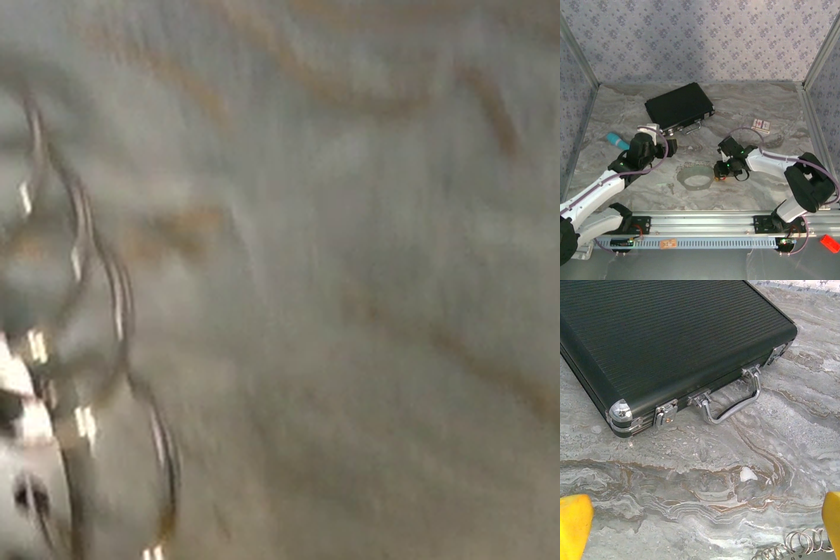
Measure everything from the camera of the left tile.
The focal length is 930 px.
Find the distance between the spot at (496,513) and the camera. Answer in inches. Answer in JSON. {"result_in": 3.4}
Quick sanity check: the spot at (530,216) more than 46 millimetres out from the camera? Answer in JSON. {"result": true}
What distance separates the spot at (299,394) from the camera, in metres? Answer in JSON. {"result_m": 0.088}
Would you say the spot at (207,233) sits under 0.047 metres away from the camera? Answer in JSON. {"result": false}
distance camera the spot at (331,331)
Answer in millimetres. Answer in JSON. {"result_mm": 87}
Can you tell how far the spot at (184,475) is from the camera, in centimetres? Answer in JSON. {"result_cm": 9.3}
